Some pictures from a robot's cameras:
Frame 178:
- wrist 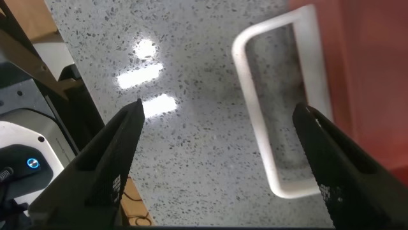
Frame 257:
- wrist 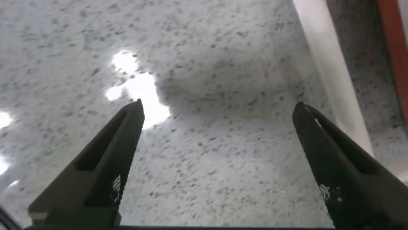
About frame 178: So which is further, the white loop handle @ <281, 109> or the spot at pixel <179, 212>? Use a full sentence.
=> Seen from the camera, of the white loop handle @ <281, 109> and the spot at pixel <179, 212> the further one is the spot at pixel <179, 212>.
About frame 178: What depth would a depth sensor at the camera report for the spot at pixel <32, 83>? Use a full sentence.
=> Along the camera's viewing axis, the spot at pixel <32, 83> is 9.9 inches out.
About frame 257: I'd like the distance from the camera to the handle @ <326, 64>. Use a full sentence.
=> Looking through the camera, the handle @ <326, 64> is about 5.6 inches away.
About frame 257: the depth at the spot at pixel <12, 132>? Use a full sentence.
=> The spot at pixel <12, 132> appears at a camera distance of 6.6 inches.
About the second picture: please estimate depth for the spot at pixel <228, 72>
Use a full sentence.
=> Relative to the camera, the spot at pixel <228, 72> sits at a depth of 5.8 inches.
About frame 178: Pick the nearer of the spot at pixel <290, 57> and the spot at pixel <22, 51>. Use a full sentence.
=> From the camera's viewpoint, the closer of the spot at pixel <290, 57> and the spot at pixel <22, 51> is the spot at pixel <290, 57>.
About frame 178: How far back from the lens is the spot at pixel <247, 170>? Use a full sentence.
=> In camera coordinates, the spot at pixel <247, 170> has a depth of 8.7 inches.
